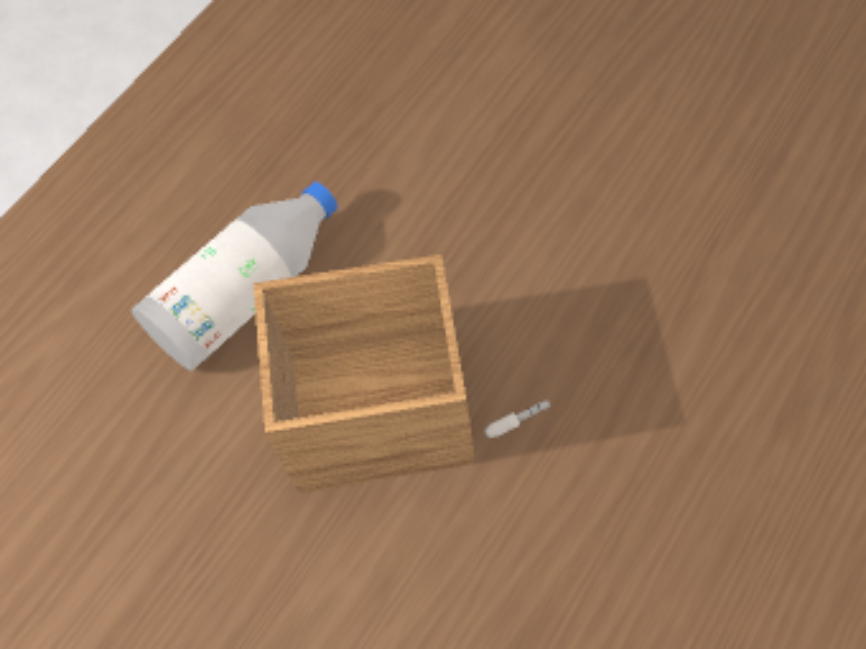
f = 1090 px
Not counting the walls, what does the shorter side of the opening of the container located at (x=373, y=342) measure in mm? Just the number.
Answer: 111
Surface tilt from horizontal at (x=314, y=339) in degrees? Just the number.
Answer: 90
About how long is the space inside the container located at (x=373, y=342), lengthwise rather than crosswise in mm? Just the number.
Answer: 129
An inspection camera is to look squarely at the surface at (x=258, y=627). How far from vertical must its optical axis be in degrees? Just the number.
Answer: 0
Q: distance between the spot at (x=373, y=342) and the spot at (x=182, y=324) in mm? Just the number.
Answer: 152
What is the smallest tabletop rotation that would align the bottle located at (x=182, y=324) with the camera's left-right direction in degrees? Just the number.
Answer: 47
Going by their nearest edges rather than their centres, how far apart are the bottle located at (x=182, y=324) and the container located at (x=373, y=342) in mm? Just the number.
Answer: 37
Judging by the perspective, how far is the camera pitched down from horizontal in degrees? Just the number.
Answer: 59
